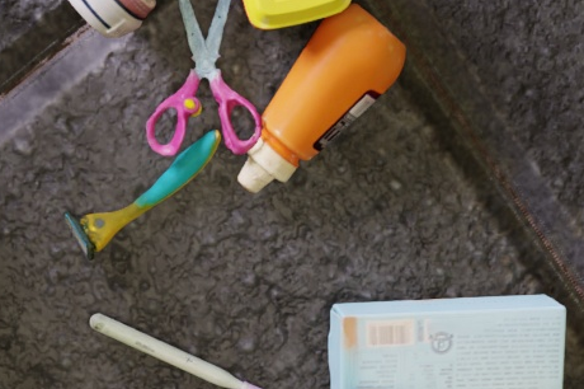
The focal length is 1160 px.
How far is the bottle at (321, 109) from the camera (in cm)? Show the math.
Edge pixels: (375, 17), (254, 192)
Actual size ≈ 15.3 cm
Apparent size = √((375 - 254)² + (192 - 17)²) = 213 px
Distance from the camera = focal length · actual size / apparent size = 1160 · 15.3 / 213 = 83.3 cm
